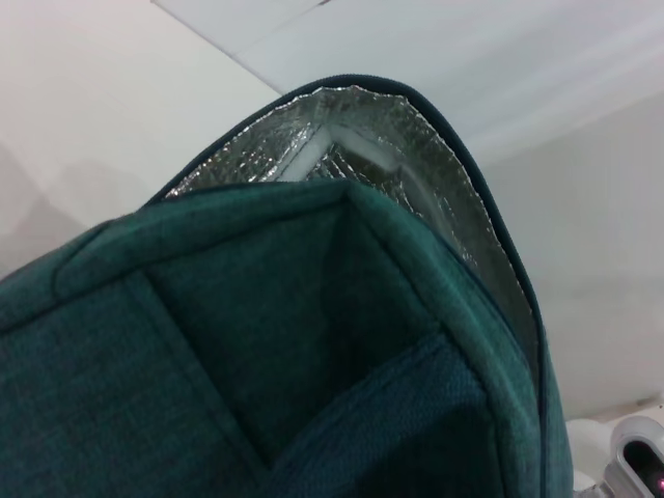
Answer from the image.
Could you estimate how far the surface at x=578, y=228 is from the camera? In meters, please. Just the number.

1.489

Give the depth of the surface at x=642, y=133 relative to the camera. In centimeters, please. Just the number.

143.0

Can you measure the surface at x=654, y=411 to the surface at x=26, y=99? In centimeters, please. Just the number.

163.0

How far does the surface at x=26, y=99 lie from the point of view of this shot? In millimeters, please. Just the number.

302

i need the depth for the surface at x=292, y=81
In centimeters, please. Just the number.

71.9

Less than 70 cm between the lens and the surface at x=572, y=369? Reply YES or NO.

NO

